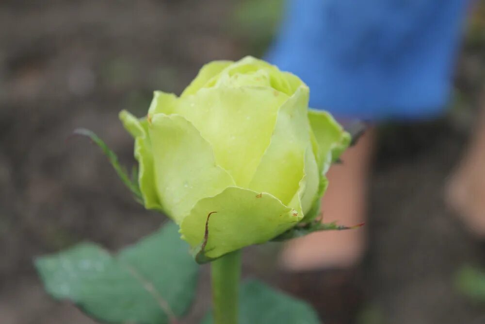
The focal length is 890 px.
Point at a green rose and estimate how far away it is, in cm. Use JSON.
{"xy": [234, 154], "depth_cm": 25.3}
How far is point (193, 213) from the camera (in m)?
0.250
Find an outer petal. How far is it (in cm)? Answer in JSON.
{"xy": [285, 150], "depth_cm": 25.3}
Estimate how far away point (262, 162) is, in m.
0.249
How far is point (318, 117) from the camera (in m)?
0.283
